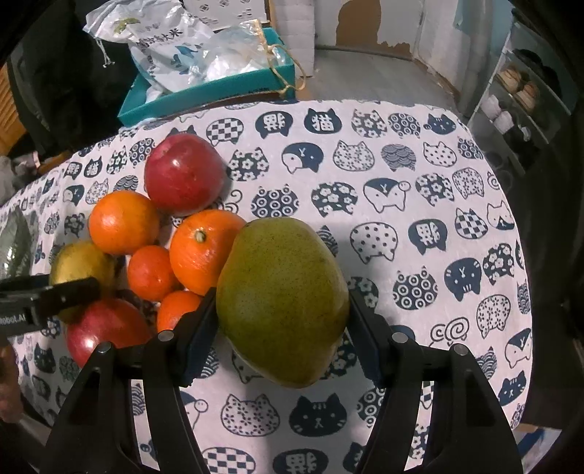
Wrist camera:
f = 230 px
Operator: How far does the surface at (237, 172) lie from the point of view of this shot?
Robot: The depth is 20.8 centimeters.
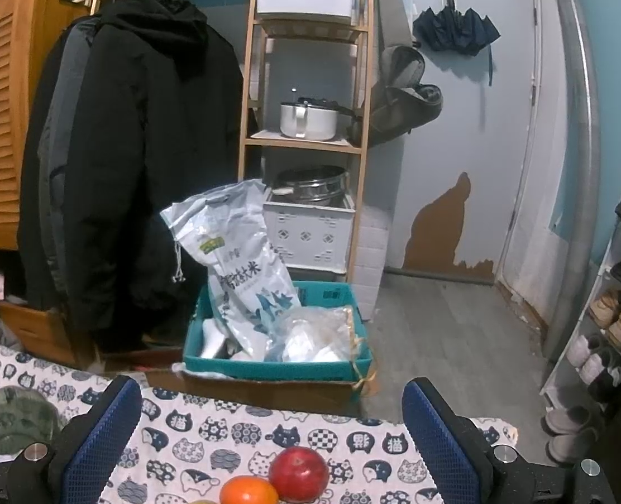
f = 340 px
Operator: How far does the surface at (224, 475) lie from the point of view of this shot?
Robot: The depth is 35.7 centimeters.
